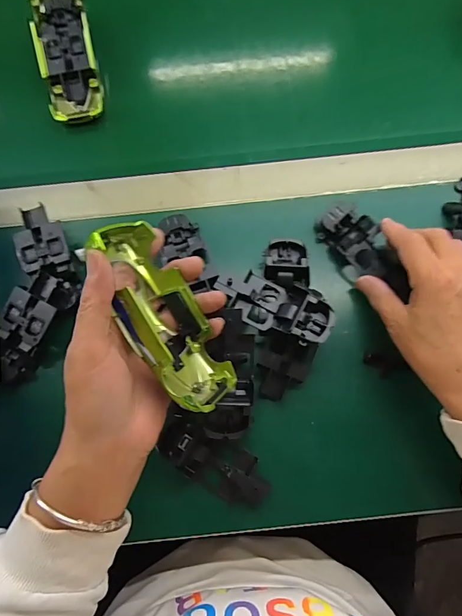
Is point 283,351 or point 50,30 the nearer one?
point 283,351

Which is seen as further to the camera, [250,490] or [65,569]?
[250,490]

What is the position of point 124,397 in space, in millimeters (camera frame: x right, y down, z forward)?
(-65, 56, 235)

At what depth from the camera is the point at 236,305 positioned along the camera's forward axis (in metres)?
0.341

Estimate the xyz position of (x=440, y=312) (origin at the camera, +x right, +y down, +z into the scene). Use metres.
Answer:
(0.151, 0.004, 0.287)

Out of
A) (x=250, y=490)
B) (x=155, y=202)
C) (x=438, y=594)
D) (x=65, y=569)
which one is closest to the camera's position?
(x=65, y=569)

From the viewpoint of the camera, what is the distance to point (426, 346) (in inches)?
11.44

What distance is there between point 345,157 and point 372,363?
20.5 centimetres

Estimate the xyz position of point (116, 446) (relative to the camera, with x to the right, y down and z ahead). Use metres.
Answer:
(-0.070, 0.085, 0.230)

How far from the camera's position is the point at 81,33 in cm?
42.7

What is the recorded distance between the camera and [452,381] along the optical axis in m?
0.279

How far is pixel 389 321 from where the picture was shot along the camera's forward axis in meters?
0.321

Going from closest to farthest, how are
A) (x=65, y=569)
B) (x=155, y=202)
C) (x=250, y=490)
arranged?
1. (x=65, y=569)
2. (x=250, y=490)
3. (x=155, y=202)

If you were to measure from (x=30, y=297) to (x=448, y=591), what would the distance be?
934mm

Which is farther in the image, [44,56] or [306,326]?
[44,56]

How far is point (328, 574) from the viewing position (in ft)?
1.155

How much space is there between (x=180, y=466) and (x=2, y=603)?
0.466 ft

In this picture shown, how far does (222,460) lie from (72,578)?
0.140 m

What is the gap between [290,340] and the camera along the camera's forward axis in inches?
13.35

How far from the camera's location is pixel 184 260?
27.4cm

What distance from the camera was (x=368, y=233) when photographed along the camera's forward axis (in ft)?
1.195

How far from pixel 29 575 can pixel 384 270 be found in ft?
1.161

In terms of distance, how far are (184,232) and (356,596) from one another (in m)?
0.380
